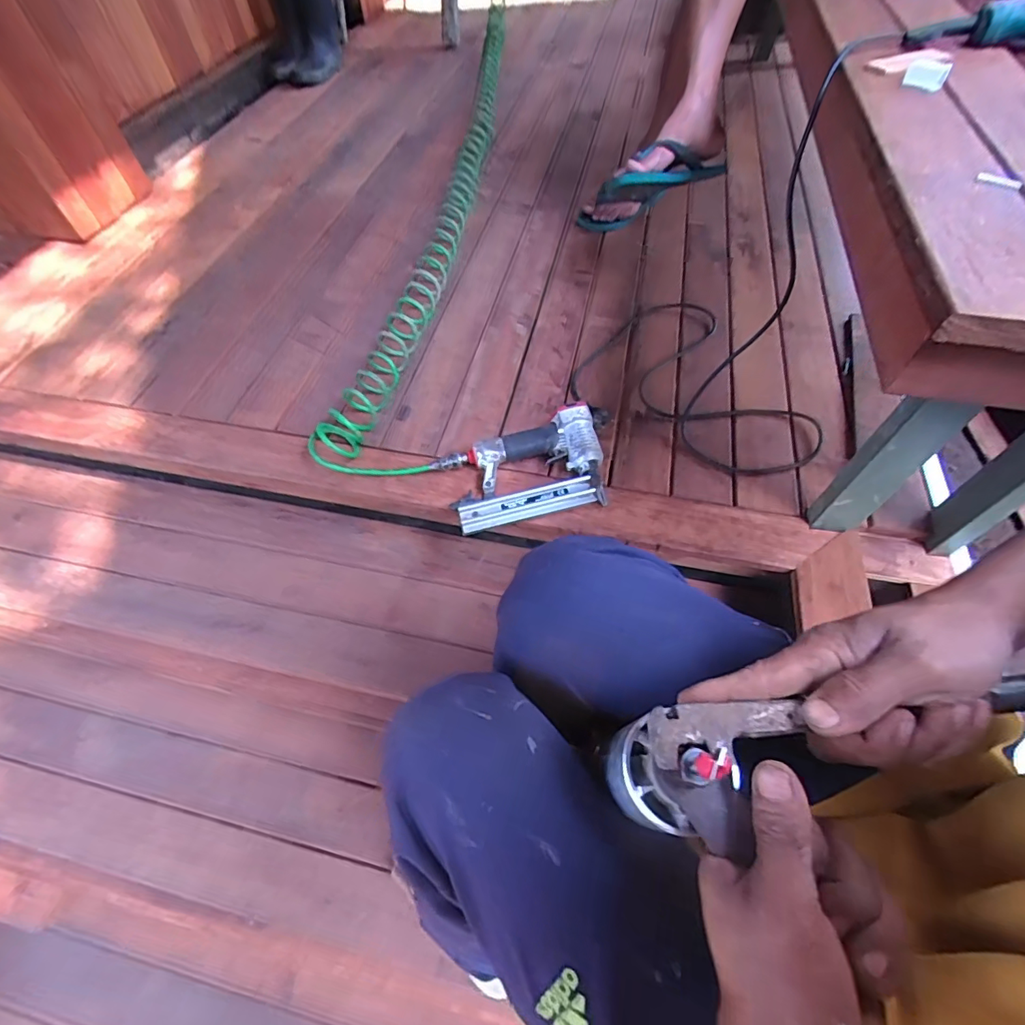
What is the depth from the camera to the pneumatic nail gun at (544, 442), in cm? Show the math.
Edge pixels: (433, 462), (605, 422)
Physical size across the line of sight ≈ 26.5 cm
Size in the image = √((605 - 433)² + (462 - 422)²) = 177 px
Focal length ≈ 490 px
Depth = focal length × physical size / size in the image = 490 × 26.5 / 177 = 73.4 cm
